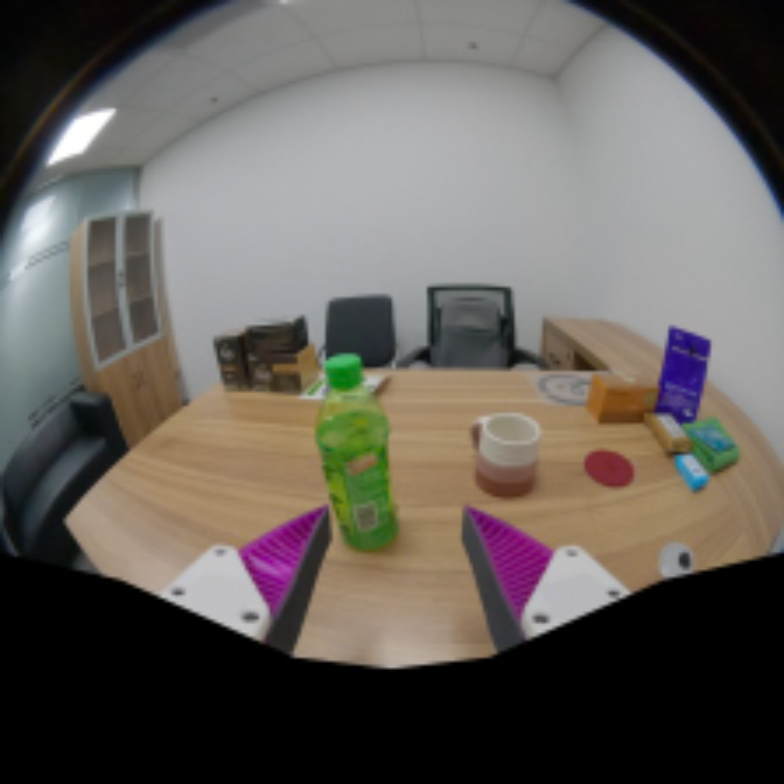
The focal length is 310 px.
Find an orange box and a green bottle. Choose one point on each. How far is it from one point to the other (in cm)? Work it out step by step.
Orange box: at (610, 397), depth ~ 43.3 cm
Green bottle: at (351, 432), depth ~ 21.2 cm
Difference in the image plane ~ 40.7 cm
Depth difference = 43.3 - 21.2 = 22.1 cm
Distance = sqrt(difference in the image plane**2 + depth difference**2) = sqrt(40.7**2 + 22.1**2) = 46.3 cm
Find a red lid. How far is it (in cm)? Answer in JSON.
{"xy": [610, 470], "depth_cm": 34.0}
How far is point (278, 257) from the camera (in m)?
1.71
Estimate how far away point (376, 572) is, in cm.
25.7
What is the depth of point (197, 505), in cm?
33.6
